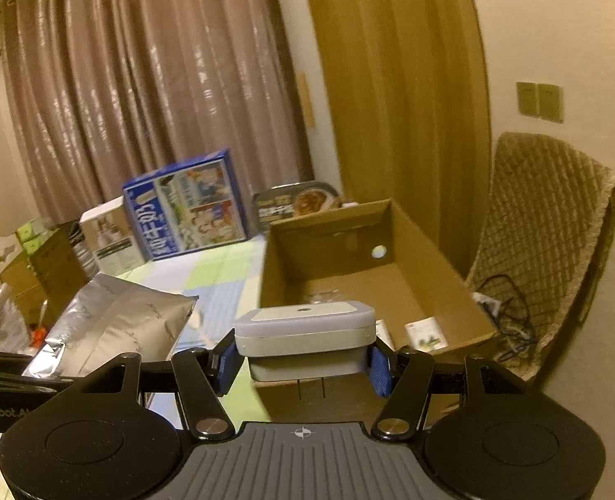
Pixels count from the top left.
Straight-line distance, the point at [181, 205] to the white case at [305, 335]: 68.7cm.
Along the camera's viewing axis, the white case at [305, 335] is 11.0cm out.
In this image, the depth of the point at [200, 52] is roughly 129.2cm.
